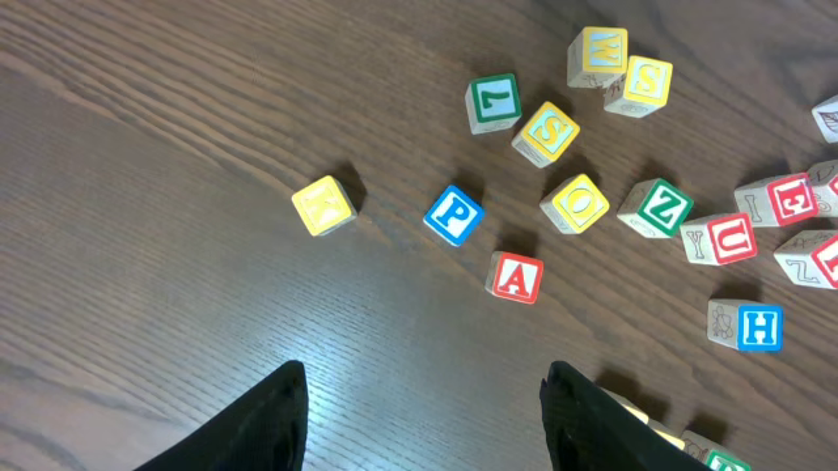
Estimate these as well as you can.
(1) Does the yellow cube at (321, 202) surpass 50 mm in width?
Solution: no
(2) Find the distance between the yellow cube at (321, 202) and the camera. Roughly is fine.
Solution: The z-distance from the camera to the yellow cube at (321, 202) is 276 mm.
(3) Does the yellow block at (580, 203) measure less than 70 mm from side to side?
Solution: yes
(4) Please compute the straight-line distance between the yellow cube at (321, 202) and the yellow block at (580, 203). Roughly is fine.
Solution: The 3D distance between the yellow cube at (321, 202) and the yellow block at (580, 203) comes to 169 mm.
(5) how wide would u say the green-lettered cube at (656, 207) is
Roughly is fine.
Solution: A grasp on the green-lettered cube at (656, 207) requires a jaw opening of about 38 mm.
